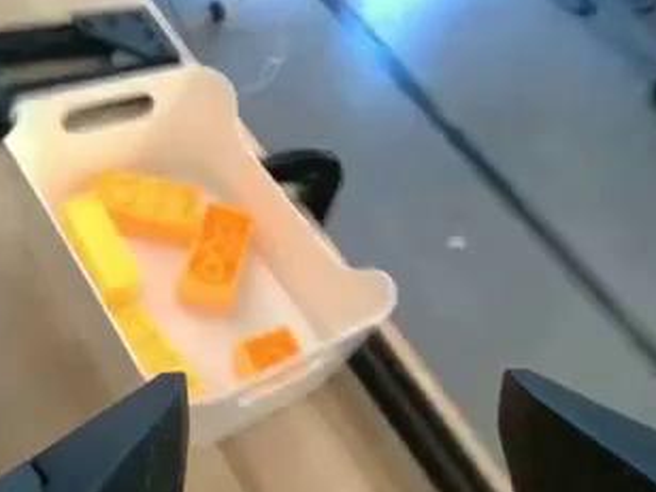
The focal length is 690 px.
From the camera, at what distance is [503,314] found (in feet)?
5.775

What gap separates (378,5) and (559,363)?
4.700ft

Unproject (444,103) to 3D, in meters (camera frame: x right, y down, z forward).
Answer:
(0.364, -0.451, 2.245)

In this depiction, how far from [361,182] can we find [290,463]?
1.549 meters

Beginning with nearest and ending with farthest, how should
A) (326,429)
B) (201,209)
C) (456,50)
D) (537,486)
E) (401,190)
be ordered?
(537,486) < (326,429) < (201,209) < (401,190) < (456,50)

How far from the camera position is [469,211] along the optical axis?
1957 mm

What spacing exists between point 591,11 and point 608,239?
139.9cm

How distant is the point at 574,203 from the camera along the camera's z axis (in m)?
2.138

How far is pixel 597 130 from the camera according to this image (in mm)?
2444

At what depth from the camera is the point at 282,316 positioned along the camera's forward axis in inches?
16.35

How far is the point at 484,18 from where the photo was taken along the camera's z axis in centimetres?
269.4

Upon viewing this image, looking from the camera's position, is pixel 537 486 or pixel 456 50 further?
pixel 456 50

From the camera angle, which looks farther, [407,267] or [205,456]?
[407,267]

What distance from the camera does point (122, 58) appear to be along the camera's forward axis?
1.612 ft

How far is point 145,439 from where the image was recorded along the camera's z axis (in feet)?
0.259

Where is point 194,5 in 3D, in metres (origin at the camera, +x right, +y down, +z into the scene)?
(-0.413, -0.740, 2.140)

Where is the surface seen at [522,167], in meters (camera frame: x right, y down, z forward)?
(0.593, -0.239, 2.174)

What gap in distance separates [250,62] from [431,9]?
0.878m

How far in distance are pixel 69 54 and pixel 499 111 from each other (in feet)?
6.543

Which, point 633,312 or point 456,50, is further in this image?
point 456,50

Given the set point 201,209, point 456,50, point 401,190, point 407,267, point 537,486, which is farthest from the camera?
point 456,50

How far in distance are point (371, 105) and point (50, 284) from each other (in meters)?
1.813

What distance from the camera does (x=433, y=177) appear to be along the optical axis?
1.996 metres
